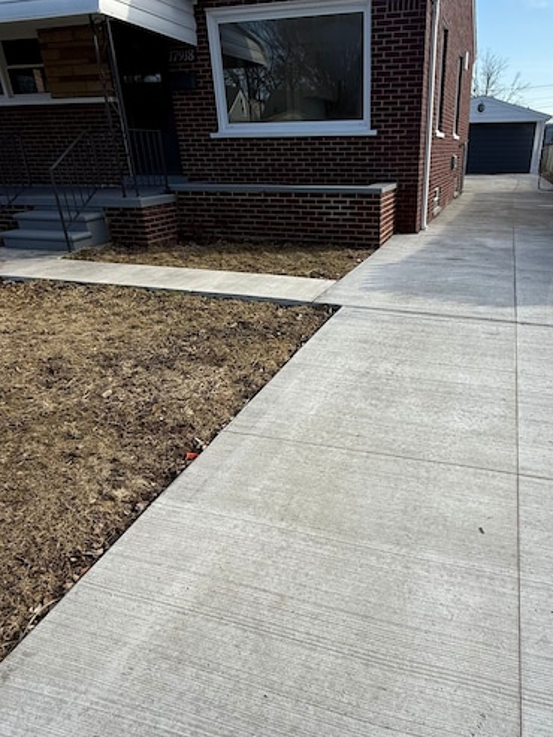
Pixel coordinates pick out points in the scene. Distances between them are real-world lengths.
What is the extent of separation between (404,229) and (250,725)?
27.7 feet

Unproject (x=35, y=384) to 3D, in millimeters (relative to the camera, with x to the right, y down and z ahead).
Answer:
(-1594, 126, 4127)

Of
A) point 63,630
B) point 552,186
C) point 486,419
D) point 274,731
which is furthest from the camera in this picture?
point 552,186

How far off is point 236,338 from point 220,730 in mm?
3376

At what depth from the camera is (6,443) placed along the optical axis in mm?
3387

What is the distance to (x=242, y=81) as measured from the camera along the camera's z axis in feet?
30.9

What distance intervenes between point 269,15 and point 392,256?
4.24 metres

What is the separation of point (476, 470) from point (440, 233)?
714cm

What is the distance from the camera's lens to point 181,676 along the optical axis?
182 cm

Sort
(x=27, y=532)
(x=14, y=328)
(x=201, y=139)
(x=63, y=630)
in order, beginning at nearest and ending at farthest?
(x=63, y=630), (x=27, y=532), (x=14, y=328), (x=201, y=139)

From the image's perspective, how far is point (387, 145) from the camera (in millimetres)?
8637

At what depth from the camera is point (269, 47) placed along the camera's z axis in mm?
9104

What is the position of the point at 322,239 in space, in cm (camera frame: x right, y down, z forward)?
(69, -181, 832)

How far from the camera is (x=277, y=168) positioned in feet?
30.6

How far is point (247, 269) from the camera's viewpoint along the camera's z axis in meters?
6.86

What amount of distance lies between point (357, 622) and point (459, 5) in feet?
45.3

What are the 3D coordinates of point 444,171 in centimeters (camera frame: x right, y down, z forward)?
(362, -417, 1222)

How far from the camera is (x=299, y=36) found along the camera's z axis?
8887 mm

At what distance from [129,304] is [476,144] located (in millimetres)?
27091

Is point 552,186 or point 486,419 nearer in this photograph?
point 486,419

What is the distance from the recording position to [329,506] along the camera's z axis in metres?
2.59

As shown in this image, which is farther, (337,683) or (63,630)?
(63,630)
